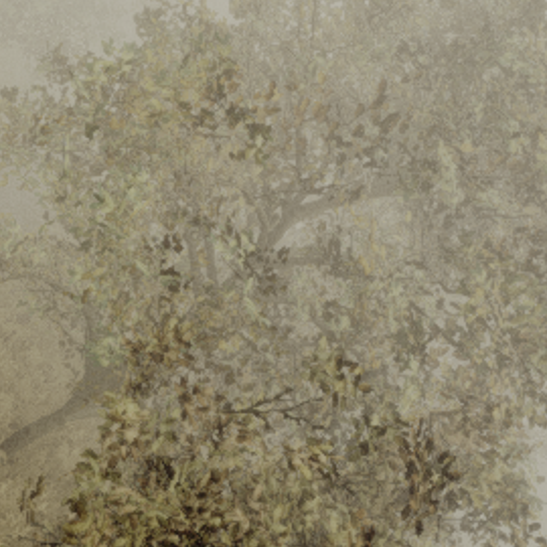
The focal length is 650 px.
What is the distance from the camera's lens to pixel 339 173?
24.4 feet

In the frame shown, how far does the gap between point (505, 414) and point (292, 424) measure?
3.91m

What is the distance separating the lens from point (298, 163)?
31.9 feet

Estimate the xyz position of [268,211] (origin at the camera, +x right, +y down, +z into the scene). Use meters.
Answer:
(-0.09, -1.10, 10.58)

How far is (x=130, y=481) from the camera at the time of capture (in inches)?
371

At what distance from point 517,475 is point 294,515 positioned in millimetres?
4783

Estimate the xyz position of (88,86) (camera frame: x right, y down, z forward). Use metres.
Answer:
(-2.38, -2.43, 7.94)

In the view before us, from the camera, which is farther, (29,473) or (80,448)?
(80,448)

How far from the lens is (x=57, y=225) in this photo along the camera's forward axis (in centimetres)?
2068

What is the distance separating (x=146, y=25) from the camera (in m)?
10.5

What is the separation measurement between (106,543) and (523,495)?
7476 millimetres

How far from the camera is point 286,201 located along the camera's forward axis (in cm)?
1021

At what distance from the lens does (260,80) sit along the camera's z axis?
1040 centimetres

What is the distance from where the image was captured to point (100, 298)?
859cm

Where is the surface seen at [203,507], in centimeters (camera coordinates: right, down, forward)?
(-45, 142, 460)

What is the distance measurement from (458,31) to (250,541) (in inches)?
287

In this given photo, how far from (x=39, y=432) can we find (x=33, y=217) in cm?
993

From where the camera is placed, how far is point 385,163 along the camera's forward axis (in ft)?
23.8

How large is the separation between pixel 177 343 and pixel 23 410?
26.8ft
